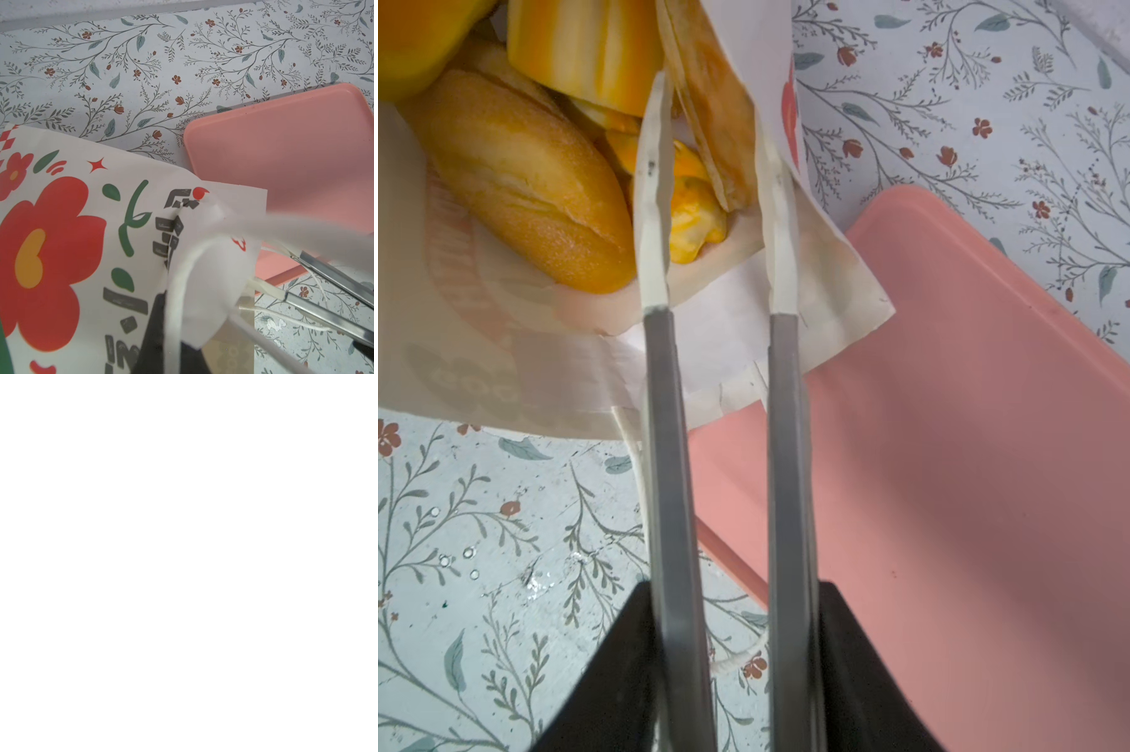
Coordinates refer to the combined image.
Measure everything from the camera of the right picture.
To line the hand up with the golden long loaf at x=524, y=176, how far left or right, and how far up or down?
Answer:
3.4 inches left / 2.9 inches up
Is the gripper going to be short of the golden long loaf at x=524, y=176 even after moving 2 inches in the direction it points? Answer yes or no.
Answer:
yes
